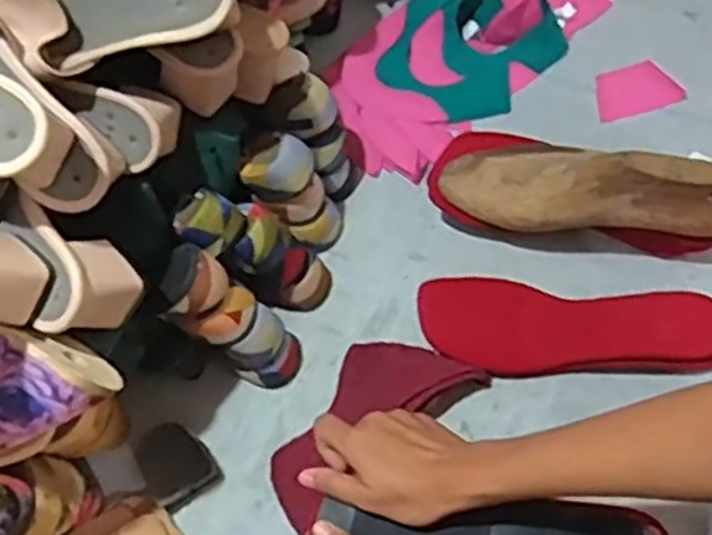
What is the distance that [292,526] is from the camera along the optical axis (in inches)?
26.22

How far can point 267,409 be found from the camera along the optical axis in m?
0.718

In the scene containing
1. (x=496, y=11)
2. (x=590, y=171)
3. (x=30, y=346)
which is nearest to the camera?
(x=30, y=346)

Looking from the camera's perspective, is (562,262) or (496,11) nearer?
(562,262)

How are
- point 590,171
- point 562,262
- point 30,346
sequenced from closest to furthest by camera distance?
point 30,346 < point 590,171 < point 562,262

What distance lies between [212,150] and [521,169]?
0.828 feet

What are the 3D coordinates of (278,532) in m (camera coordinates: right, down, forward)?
(-0.062, 0.212, 0.666)

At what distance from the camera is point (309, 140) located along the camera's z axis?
0.732 metres

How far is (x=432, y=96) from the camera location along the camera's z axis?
822 millimetres

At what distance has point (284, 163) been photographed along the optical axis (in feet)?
2.285

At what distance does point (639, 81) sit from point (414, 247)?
0.266 metres

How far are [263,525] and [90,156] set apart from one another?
31.7 centimetres

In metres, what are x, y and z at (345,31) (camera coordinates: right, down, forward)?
(-0.010, -0.242, 0.878)

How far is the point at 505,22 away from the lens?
820mm

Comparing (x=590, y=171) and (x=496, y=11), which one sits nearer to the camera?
(x=590, y=171)

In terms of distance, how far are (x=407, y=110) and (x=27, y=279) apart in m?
0.417

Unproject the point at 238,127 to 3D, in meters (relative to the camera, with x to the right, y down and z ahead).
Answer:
(-0.098, -0.117, 0.712)

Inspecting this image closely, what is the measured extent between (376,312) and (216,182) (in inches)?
6.88

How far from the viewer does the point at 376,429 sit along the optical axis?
55.9 cm

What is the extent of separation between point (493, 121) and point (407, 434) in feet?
1.198

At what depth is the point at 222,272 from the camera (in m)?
0.642

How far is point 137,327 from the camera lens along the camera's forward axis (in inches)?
24.58

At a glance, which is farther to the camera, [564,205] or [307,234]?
[307,234]
